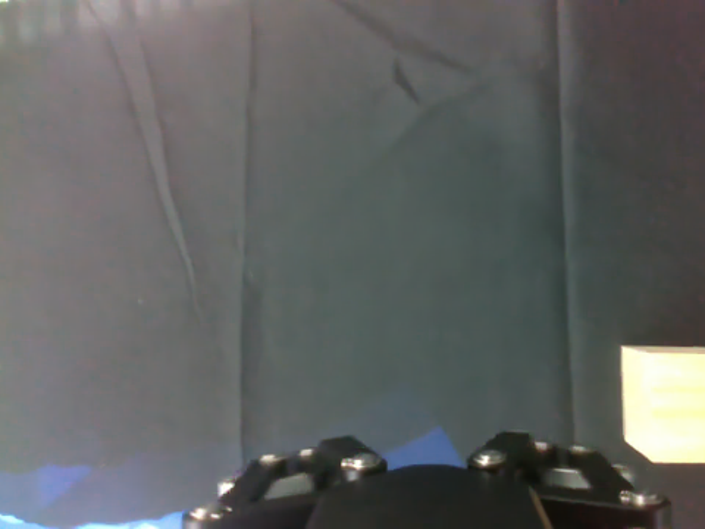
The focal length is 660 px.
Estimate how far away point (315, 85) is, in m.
0.44
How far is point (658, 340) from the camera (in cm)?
42.4
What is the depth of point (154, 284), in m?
0.43
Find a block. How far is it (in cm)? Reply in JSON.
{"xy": [691, 387], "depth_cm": 36.5}
